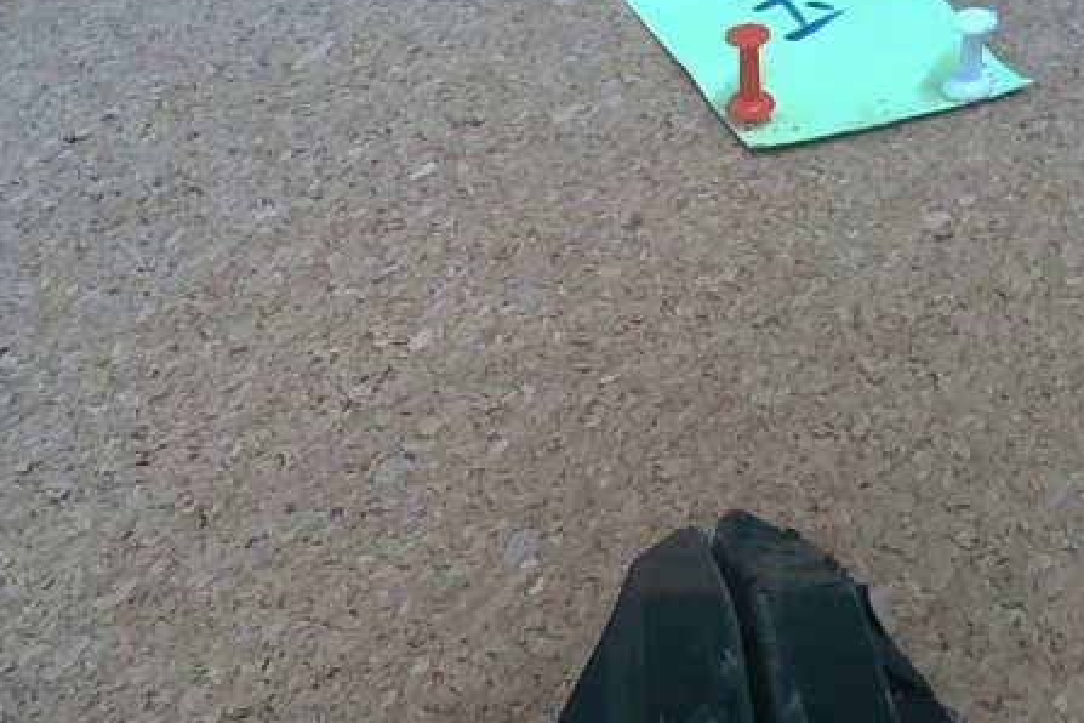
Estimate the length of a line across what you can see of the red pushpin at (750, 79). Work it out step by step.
Real size ≈ 1.5 cm
Edge pixels: (750, 25), (750, 124)
Size in the image = 124 - 25 = 99 px
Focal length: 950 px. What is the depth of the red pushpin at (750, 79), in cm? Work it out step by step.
Distance from the camera = focal length · real size / size in the image = 950 · 1.5 / 99 = 14.4 cm
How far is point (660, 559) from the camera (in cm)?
9.3
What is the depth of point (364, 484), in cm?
11.2
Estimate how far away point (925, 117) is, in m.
0.152
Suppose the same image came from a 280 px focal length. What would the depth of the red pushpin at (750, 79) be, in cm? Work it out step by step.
Distance from the camera = focal length · real size / size in the image = 280 · 1.5 / 99 = 4.2 cm
